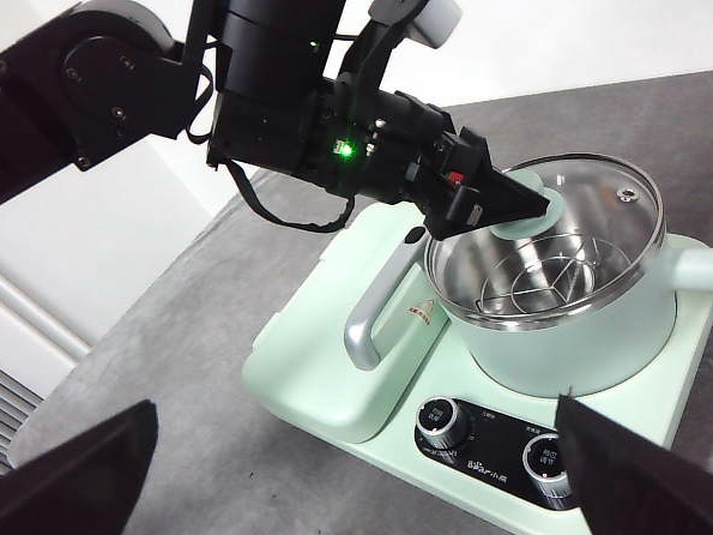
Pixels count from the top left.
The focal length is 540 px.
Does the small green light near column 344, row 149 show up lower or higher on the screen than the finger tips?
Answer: Higher.
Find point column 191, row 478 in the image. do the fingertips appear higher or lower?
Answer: Higher.
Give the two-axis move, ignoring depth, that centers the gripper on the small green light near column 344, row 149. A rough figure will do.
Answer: 7 mm to the left and 34 mm up.
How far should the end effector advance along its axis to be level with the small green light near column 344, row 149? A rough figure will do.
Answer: About 205 mm.
